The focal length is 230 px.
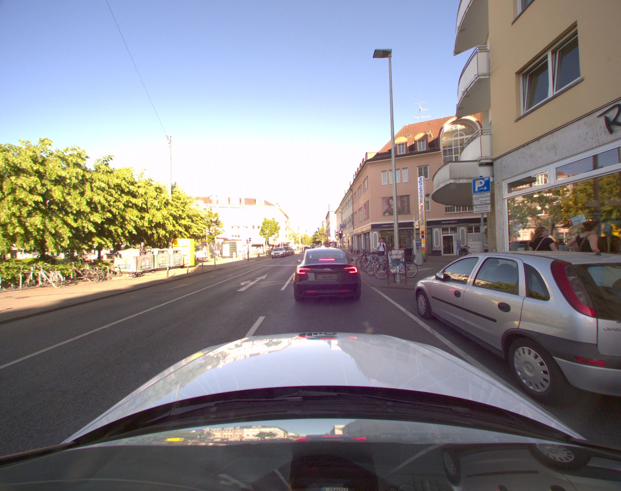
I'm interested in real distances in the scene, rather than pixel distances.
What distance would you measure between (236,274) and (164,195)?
380 inches

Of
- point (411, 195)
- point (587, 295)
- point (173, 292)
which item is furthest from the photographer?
point (411, 195)

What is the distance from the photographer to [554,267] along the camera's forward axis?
2.27 meters

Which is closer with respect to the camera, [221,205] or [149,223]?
[149,223]

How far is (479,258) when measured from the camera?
3291 mm

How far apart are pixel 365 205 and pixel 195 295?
996 inches

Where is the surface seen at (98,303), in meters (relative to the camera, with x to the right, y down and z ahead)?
(-6.98, 1.90, 7.50)

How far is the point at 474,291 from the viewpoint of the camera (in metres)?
3.17

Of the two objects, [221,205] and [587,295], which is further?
[221,205]

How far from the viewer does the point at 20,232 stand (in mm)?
9424

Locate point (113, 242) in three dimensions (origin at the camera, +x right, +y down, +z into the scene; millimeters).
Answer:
(-13086, -112, 15109)

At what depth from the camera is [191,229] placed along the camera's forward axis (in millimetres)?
20803

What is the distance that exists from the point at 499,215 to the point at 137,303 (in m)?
12.4

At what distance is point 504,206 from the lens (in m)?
8.19

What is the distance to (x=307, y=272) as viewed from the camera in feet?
19.3

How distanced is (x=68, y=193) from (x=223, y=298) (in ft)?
36.9

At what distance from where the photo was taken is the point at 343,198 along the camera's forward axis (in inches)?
1877

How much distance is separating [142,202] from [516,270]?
1911 cm

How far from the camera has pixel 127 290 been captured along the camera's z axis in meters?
9.64

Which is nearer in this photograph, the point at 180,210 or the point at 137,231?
the point at 137,231

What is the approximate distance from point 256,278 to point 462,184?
9.71 meters

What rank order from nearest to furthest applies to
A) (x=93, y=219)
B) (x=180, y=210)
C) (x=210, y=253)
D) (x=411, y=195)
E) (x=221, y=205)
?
(x=93, y=219) → (x=180, y=210) → (x=411, y=195) → (x=210, y=253) → (x=221, y=205)

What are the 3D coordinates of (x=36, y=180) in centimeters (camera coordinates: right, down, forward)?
(-1194, -269, 996)
